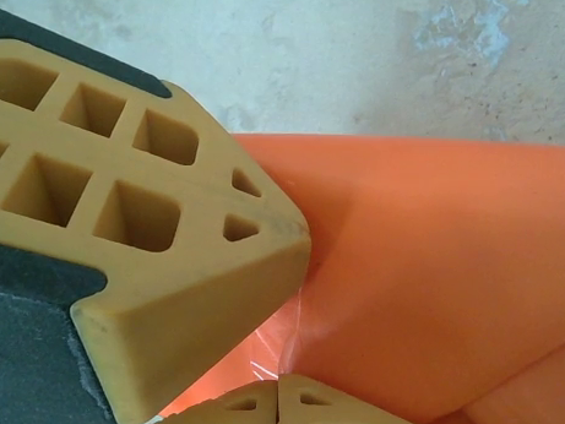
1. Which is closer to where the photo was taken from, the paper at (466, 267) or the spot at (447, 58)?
The paper at (466, 267), it seems.
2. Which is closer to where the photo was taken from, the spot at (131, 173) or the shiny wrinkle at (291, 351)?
The spot at (131, 173), it seems.
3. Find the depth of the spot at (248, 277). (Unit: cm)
Roughly 7.0 cm.
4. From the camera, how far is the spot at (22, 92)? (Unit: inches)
Its depth is about 3.0 in.
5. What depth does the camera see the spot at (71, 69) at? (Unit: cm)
It's about 7.8 cm away.
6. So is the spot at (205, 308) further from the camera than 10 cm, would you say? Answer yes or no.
No
